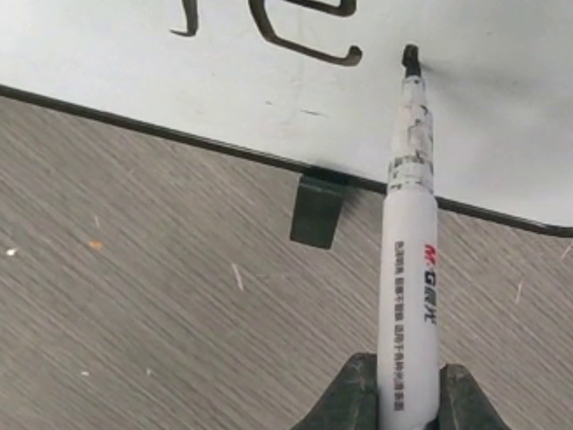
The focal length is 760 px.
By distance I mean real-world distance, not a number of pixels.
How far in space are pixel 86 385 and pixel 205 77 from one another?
14.6 centimetres

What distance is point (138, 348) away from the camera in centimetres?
27.9

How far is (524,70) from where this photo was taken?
14.7cm

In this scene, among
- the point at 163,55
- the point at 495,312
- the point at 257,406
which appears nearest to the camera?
the point at 163,55

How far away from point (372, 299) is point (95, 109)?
10.4 centimetres

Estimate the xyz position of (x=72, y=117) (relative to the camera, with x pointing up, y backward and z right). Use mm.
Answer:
(30, -256, -65)

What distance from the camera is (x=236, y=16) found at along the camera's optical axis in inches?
6.37

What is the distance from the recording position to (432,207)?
0.437 feet

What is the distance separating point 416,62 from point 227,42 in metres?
0.04

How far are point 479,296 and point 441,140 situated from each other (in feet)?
0.28

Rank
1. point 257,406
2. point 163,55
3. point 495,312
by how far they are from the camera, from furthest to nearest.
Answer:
point 257,406 → point 495,312 → point 163,55

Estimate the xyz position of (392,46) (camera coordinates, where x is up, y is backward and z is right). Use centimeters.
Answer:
(3.4, -15.4, 2.2)

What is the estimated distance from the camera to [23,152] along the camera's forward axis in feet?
0.86

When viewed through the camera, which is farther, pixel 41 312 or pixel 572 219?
pixel 41 312

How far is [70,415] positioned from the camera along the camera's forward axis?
11.53 inches

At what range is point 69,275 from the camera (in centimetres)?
27.5

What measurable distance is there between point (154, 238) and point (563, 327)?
0.465 feet

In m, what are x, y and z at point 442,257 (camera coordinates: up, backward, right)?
(-0.014, -0.247, 0.052)

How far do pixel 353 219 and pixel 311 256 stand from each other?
2.0cm

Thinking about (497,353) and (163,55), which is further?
(497,353)

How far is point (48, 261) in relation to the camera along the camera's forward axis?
0.900 ft

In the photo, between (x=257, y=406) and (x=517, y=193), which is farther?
(x=257, y=406)

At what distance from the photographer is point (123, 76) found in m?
0.20
